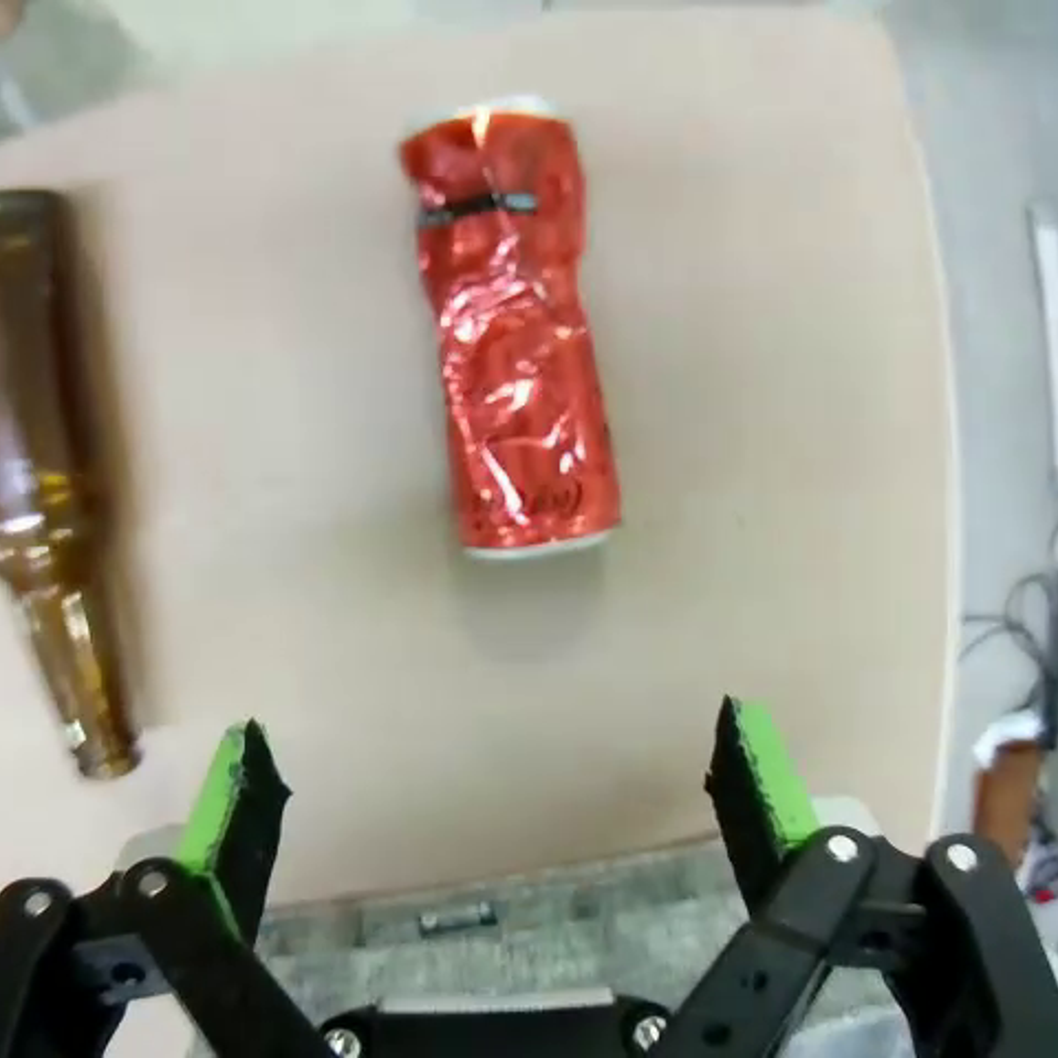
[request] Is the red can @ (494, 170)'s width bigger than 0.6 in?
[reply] yes
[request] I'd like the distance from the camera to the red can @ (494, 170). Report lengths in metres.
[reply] 0.199
